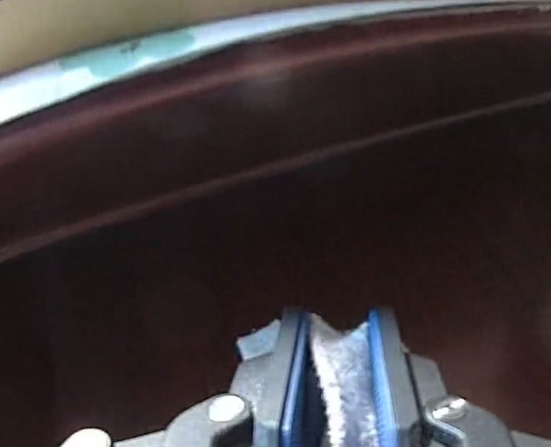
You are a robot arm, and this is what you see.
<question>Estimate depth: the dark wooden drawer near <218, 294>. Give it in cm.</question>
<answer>About 26.1cm.</answer>
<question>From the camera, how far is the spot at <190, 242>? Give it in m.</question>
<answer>About 0.290m.</answer>
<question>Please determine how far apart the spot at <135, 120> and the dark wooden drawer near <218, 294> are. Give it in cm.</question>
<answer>About 15.4cm.</answer>
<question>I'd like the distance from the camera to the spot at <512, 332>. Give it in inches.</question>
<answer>About 8.8in.</answer>
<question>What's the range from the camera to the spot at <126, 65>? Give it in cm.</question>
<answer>About 12.6cm.</answer>
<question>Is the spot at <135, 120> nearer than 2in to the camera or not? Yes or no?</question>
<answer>No.</answer>
